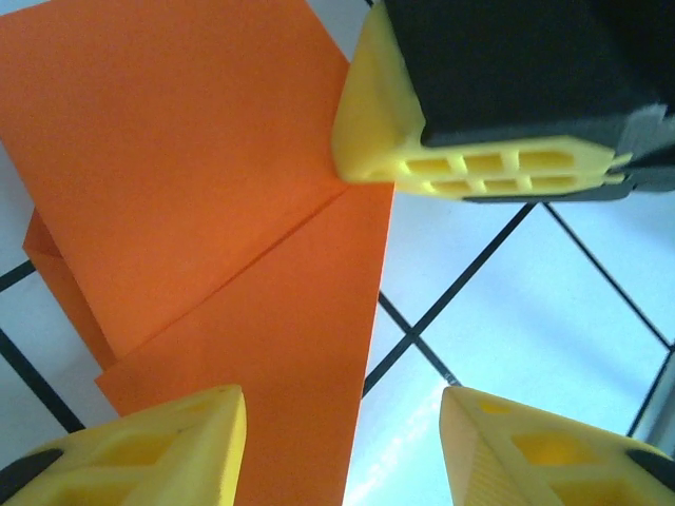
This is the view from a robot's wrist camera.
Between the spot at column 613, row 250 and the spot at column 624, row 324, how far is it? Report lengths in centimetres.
Estimated: 3.7cm.
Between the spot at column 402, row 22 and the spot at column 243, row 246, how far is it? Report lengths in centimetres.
Estimated: 6.8cm.
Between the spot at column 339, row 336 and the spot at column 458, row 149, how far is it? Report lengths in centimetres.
Estimated: 5.6cm.
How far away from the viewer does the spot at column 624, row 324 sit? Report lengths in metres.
0.197m, roughly.
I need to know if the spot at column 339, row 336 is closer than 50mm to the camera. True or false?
false
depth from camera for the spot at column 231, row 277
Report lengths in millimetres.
Somewhere near 116mm.
